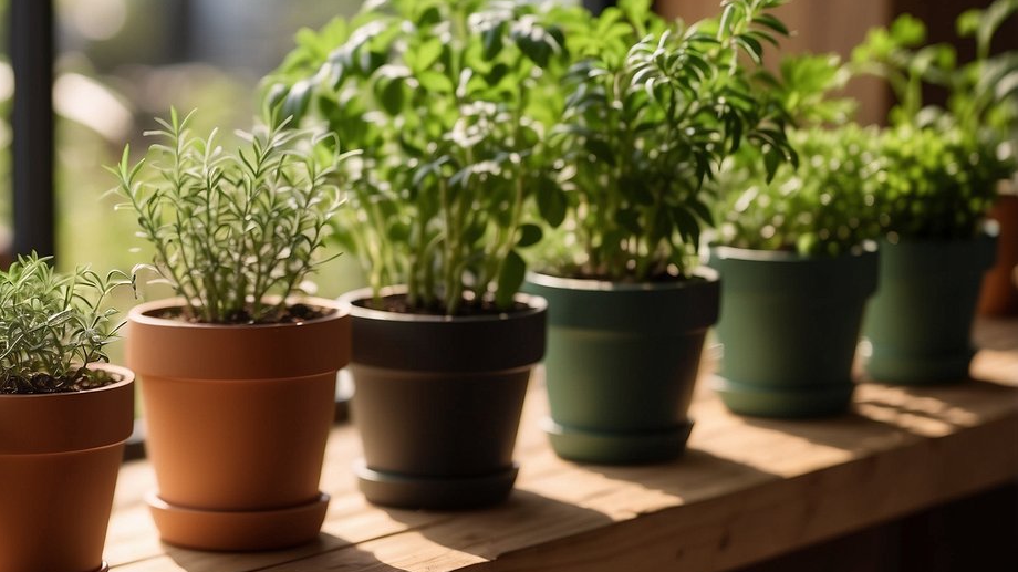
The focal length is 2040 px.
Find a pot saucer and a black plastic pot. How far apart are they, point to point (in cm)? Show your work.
Pot saucer: pixel (237, 526), depth: about 123.8 cm
Black plastic pot: pixel (439, 403), depth: about 129.8 cm
Offset in the image plane: about 14.3 cm
Depth offset = 129.8 - 123.8 = 6.0 cm
Distance = sqrt(offset in the image plane^2 + depth offset^2) = sqrt(14.3^2 + 6.0^2) = 15.5 cm
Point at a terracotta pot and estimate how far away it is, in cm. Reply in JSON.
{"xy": [41, 496], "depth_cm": 113.1}
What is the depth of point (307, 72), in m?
1.361
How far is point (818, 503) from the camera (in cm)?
142.7
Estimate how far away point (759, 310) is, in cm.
153.3
